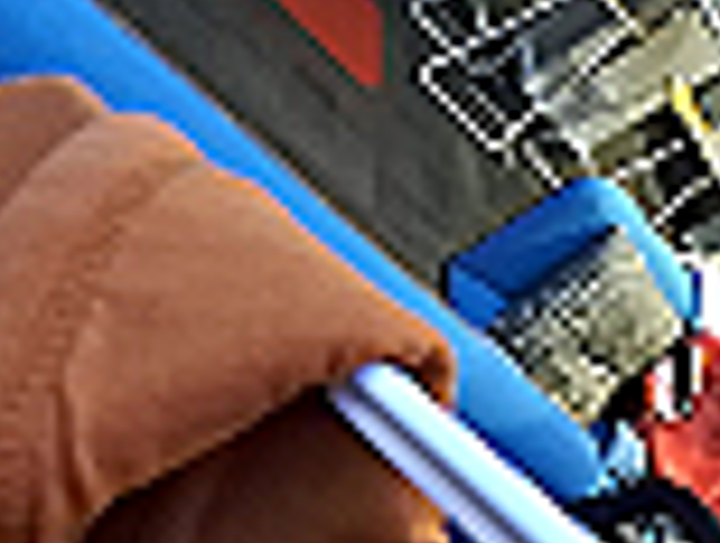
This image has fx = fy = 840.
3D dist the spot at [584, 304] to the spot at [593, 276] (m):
0.06
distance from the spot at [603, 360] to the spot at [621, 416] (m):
0.16
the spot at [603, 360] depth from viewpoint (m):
1.64
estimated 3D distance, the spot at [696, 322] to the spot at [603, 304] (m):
0.28
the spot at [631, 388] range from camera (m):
1.73
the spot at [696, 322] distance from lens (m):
1.70
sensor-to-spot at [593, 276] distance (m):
1.57
